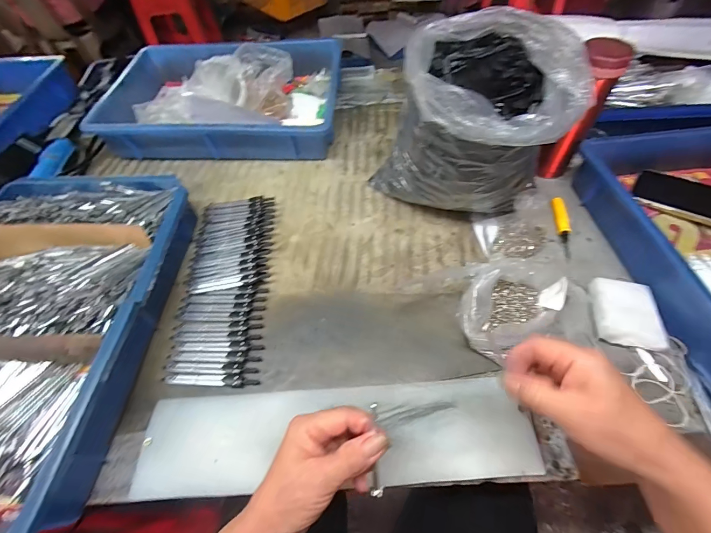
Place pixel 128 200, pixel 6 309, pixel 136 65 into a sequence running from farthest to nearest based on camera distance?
pixel 136 65 > pixel 128 200 > pixel 6 309

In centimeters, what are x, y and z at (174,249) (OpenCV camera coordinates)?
(-24.5, -2.4, 44.1)

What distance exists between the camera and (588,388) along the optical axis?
22.0cm

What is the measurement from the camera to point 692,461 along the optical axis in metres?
0.197

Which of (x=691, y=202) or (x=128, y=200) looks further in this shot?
(x=691, y=202)

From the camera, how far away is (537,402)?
233 mm

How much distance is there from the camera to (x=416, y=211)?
0.518 meters

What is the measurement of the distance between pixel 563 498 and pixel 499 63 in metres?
0.979

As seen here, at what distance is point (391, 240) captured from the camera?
48.5 centimetres

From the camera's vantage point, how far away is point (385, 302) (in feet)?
1.416

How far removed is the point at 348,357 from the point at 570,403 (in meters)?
0.231

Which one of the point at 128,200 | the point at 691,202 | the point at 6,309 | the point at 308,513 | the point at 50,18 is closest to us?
the point at 308,513

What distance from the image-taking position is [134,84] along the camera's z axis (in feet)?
2.098

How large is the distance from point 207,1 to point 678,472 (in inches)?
87.47

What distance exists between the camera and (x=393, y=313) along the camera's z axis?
16.62 inches

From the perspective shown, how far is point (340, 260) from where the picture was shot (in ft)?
1.560

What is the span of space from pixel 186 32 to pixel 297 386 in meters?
1.830

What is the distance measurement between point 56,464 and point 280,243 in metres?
0.330

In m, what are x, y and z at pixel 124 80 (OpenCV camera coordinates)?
(-0.438, -0.353, 0.619)

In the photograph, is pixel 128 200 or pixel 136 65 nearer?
pixel 128 200

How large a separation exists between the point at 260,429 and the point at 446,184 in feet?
1.185

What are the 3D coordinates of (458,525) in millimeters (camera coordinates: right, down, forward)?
(112, 282, 355)

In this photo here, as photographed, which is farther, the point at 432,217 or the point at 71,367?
the point at 432,217
